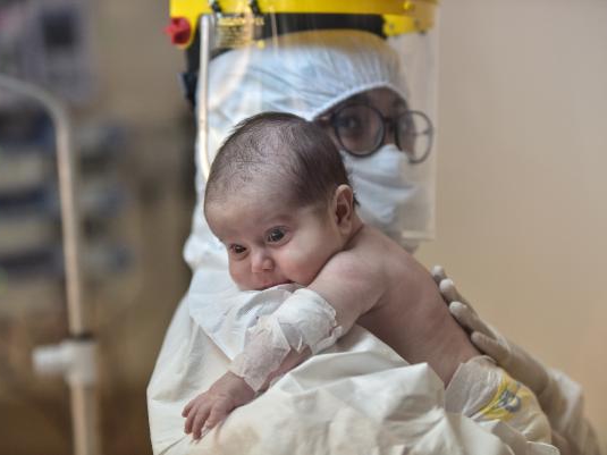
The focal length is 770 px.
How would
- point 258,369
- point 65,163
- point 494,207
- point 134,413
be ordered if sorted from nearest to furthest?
point 258,369 → point 494,207 → point 65,163 → point 134,413

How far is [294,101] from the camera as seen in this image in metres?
0.86

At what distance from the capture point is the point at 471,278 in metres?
0.87

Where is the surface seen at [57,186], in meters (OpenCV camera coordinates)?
(-0.55, -0.09, 1.72)

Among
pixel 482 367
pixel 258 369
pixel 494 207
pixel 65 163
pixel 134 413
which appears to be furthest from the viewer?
pixel 134 413

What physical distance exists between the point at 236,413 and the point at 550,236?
61cm

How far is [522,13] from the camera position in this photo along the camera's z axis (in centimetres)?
111

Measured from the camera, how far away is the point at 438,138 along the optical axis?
3.11 ft

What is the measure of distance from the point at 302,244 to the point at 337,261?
3cm

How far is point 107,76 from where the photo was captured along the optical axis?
183 cm

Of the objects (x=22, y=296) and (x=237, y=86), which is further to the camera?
(x=22, y=296)

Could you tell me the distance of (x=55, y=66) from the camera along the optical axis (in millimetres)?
1769

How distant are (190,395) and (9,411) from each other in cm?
137

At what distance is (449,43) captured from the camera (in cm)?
101

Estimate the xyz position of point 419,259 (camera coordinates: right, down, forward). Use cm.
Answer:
(12, 3, 80)

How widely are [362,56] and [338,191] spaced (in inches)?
10.5

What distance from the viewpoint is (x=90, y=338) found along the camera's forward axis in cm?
123

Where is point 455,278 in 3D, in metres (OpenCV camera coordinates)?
(0.16, 0.05, 0.83)

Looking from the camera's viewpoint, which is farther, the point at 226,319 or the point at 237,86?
the point at 237,86

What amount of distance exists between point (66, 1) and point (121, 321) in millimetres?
765

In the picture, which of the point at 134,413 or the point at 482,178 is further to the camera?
the point at 134,413

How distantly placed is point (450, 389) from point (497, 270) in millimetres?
250

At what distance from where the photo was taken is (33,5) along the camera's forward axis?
5.58ft
